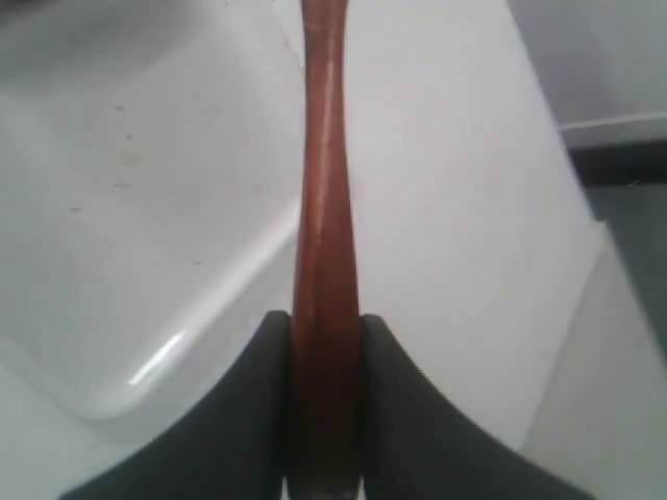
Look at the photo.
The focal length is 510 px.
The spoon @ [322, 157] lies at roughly 10.3 centimeters from the camera.
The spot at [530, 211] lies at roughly 58.6 centimeters from the camera.
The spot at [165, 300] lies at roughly 31.2 centimeters from the camera.
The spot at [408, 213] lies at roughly 45.7 centimeters from the camera.
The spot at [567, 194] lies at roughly 64.2 centimeters from the camera.
